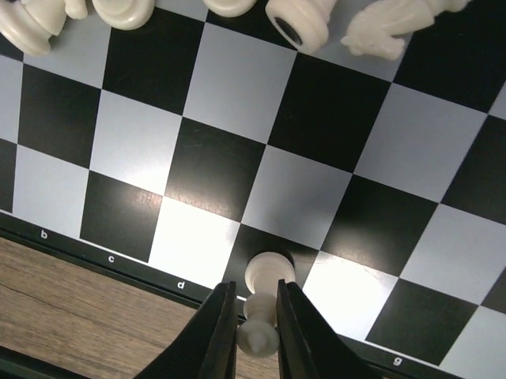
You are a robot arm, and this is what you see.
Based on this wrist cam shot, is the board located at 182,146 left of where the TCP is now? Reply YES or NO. YES
